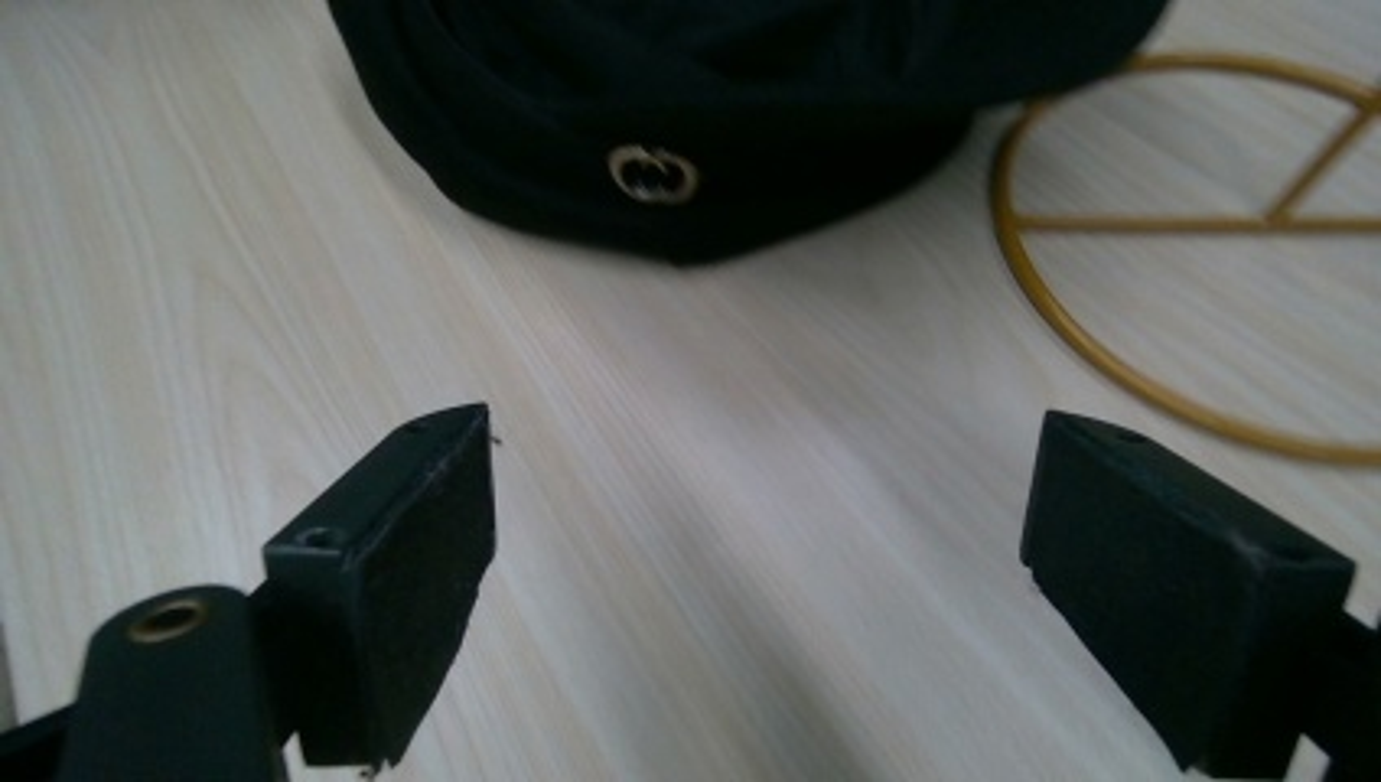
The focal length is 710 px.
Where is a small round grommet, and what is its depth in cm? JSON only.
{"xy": [653, 174], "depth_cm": 19.3}
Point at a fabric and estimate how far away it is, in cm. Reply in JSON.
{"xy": [754, 138], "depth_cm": 18.7}
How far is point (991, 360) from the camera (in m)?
0.198
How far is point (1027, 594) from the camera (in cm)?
16.7
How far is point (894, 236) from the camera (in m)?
0.221
